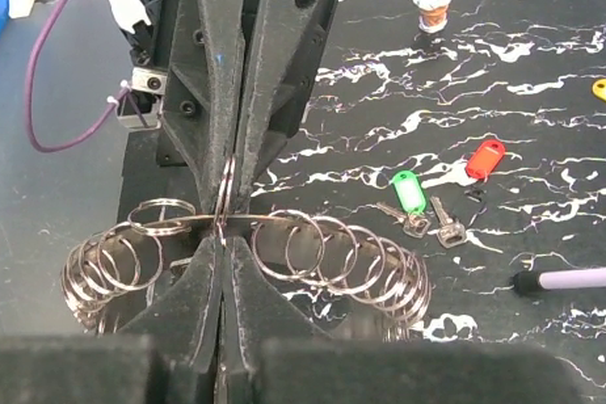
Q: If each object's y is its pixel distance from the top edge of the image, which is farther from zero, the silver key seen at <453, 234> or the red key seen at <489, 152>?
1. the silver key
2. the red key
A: 1
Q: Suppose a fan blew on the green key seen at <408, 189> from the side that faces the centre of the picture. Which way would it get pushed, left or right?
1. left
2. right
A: 2
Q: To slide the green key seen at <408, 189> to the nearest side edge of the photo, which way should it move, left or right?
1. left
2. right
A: 2
